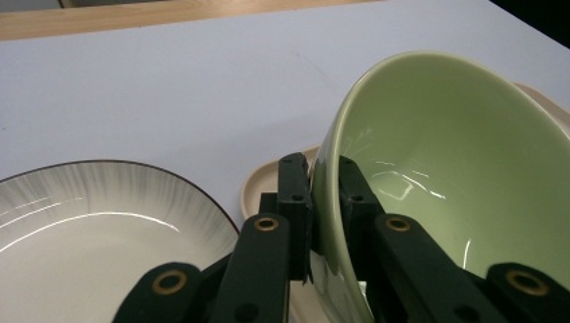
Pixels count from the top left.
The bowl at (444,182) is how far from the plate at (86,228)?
Around 20 cm
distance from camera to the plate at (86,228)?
Around 17 cm
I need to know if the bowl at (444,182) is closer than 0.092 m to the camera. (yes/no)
No
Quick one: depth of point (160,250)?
Around 17 cm
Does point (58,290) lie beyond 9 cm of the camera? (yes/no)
Yes
